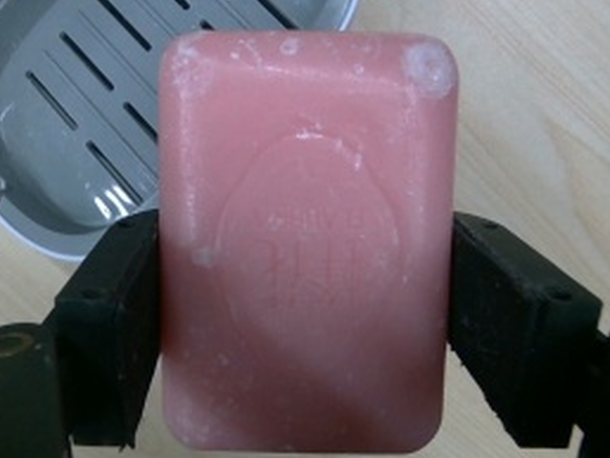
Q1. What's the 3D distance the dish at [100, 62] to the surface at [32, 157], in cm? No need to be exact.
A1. about 4 centimetres

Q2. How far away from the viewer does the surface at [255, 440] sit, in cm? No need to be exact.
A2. about 9 centimetres

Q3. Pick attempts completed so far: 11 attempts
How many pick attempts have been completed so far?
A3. 11 attempts

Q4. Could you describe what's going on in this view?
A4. A pink, worn-looking bar that appears to be soap is held between two black gripper jaws. Behind it is part of a grey slotted dish, on a light wood-grain surface.

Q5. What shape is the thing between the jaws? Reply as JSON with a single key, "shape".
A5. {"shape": "rectangle with rounded corners"}

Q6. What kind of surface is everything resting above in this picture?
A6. It looks like a pale surface with a light wood grain.

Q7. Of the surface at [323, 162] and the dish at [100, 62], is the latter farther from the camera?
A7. yes

